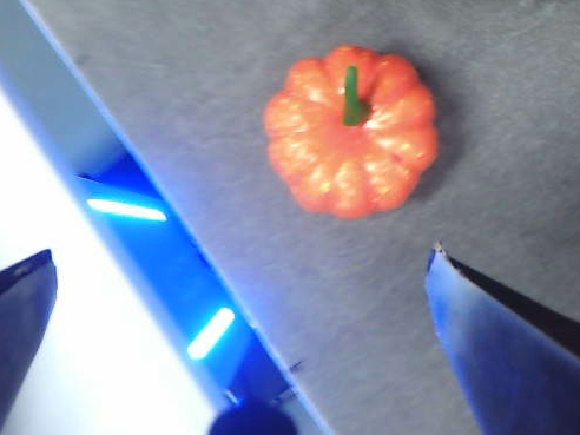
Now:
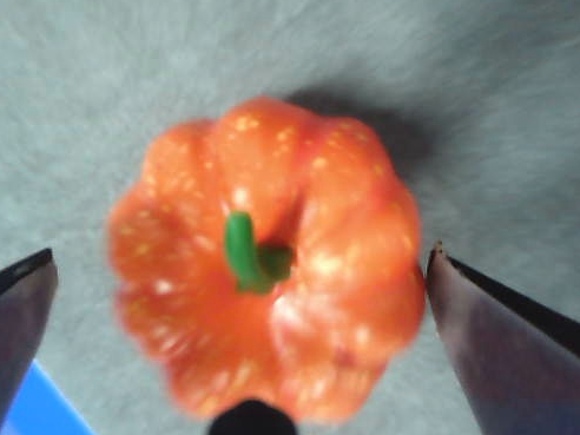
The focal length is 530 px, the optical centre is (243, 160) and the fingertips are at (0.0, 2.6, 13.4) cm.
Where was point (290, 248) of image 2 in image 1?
[368, 104]
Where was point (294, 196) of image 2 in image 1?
[370, 80]
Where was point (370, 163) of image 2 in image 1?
[404, 70]
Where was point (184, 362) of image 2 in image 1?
[307, 161]
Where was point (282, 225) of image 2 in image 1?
[365, 92]
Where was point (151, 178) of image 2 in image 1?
[293, 80]
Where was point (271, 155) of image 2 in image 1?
[359, 61]
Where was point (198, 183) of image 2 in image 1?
[317, 78]
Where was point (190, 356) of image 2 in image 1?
[310, 158]
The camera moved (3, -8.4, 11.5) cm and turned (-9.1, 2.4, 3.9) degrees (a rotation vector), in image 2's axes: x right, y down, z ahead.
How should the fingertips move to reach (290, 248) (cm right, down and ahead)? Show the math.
Match in image 1: (368, 104)
Lens distortion: small
With the camera's turn undone = (368, 104) rotated by (9.1, -2.4, -3.9) degrees = (341, 10)
Disparity in y = 10 − 248 = -238 px
Pixels from centre = 10 − 160 = -150 px
Depth = (focal length × move down − pixels from centre × move ahead) / disparity = (530 × (-8.4) − (-150) × 11.5) / (-238) = (-4452 − (-1725)) / (-238) = -2727 / (-238) = 11.5 cm
Right of the camera = (x − centre x) × depth / focal length = (290 − 243) × 11.5 / 530 = 1.0 cm
Down from the camera = (y − centre y) × depth / focal length = (248 − 160) × 11.5 / 530 = 1.9 cm
Offset = (right, down, depth) − fingertips = (1.0, 1.9, 11.5) − (0.0, 2.6, 13.4) = (1.0, -0.7, -1.9) cm
Is that point where the fingertips would close? maybe
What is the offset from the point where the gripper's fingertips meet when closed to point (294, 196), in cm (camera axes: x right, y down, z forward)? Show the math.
Match in image 1: (370, 80)
Lens distortion: small
With the camera's turn undone = (370, 80) rotated by (9.1, -2.4, -3.9) degrees = (342, -16)
Disparity in y = -16 − 196 = -212 px
Pixels from centre = -16 − 160 = -176 px
Depth = (focal length × move down − pixels from centre × move ahead) / disparity = (530 × (-8.4) − (-176) × 11.5) / (-212) = (-4452 − (-2024)) / (-212) = -2428 / (-212) = 11.5 cm
Right of the camera = (x − centre x) × depth / focal length = (294 − 243) × 11.5 / 530 = 1.1 cm
Down from the camera = (y − centre y) × depth / focal length = (196 − 160) × 11.5 / 530 = 0.8 cm
Offset = (right, down, depth) − fingertips = (1.1, 0.8, 11.5) − (0.0, 2.6, 13.4) = (1.1, -1.8, -1.9) cm
Is that point where the fingertips would close? no
